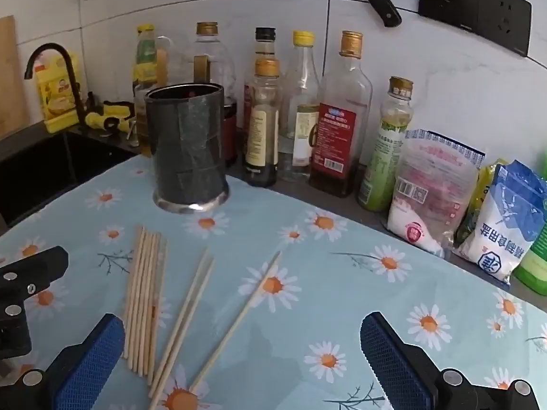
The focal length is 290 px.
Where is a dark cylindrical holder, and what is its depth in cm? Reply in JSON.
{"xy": [185, 116], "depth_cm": 32.8}
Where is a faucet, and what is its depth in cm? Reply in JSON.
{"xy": [60, 49], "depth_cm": 54.5}
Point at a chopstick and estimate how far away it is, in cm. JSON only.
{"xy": [214, 357], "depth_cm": 24.4}
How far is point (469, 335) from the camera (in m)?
0.24
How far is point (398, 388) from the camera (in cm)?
7.5
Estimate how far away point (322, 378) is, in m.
0.23
